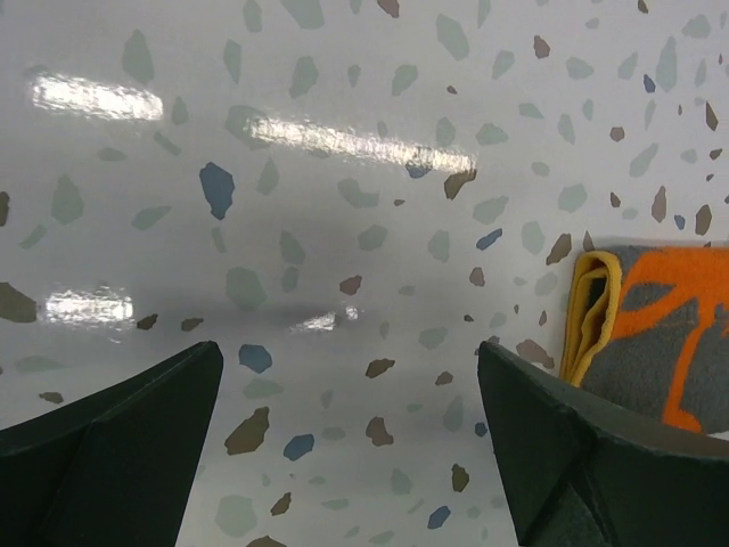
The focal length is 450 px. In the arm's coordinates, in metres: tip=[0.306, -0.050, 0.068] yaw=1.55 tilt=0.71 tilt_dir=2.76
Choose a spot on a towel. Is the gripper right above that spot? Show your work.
Towel: at (646, 341)
Where the gripper would land: (315, 310)
Error right in the image ≈ 0.194 m
Error up in the image ≈ -0.032 m
Image right, in the arm's axes = (cos(yaw), sin(yaw)) = (cos(1.55), sin(1.55)) = (0.021, 1.000)
Image up, in the arm's axes = (-sin(yaw), cos(yaw)) = (-1.000, 0.021)
Move = error right · image right + error up · image up = 0.194 · (0.021, 1.000) + (-0.032) · (-1.000, 0.021) = (0.036, 0.193) m
Goal = tip + move = (0.306, -0.050) + (0.036, 0.193) = (0.342, 0.143) m
Length of the move = √(0.036² + 0.193²) = 0.196 m
Lined up (within 0.02 m)? 0.196 ≥ 0.02, so no
